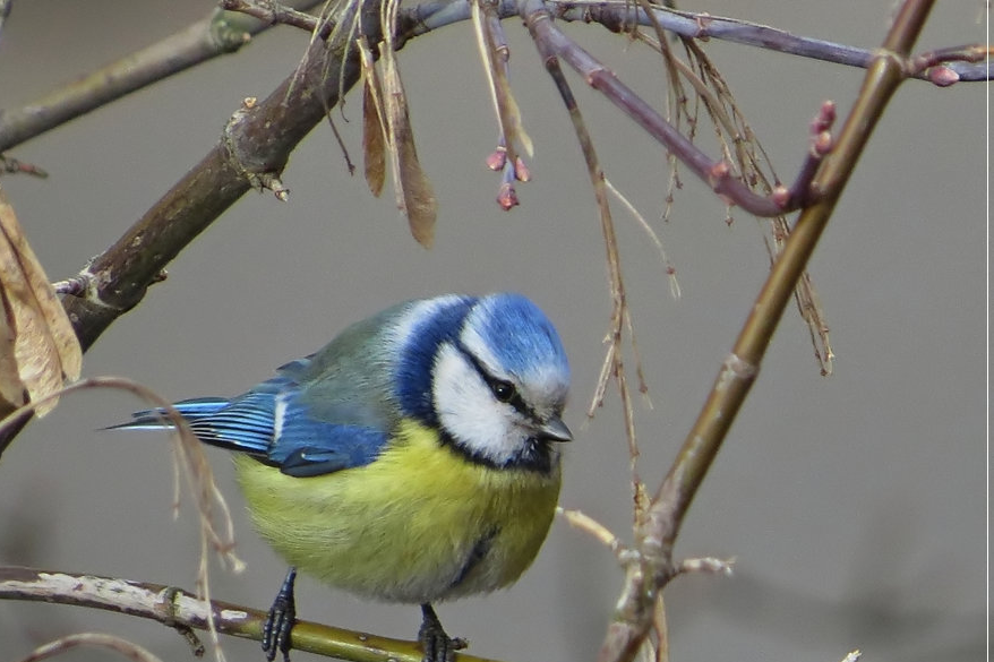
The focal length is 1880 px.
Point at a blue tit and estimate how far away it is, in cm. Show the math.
Pixel: (404, 456)
Edge pixels: (259, 530), (567, 368)
Size in pixels = √((567 − 259)² + (530 − 368)²) = 348 px
Physical size ≈ 5.8 cm
Depth = focal length × physical size / size in pixels = 1880 × 5.8 / 348 = 31.3 cm
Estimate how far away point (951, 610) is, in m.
0.435
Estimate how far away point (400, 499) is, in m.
0.305
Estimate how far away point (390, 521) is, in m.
0.305
